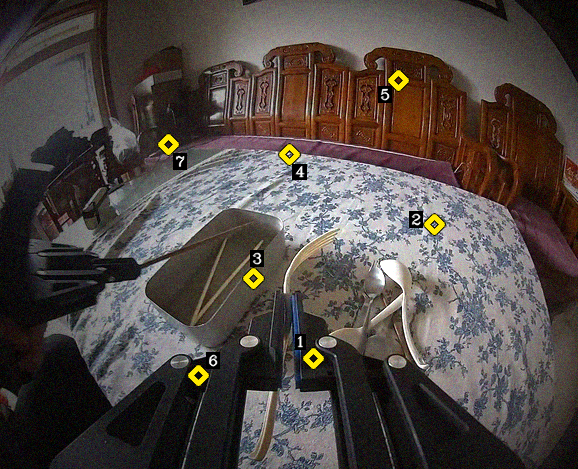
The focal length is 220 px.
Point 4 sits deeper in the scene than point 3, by 447 mm.
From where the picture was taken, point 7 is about 1524 mm away.
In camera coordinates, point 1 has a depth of 74 mm.
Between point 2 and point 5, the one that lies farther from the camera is point 5.
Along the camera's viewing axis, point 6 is 67 mm out.
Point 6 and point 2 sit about 476 mm from each other.
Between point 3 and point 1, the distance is 207 mm.
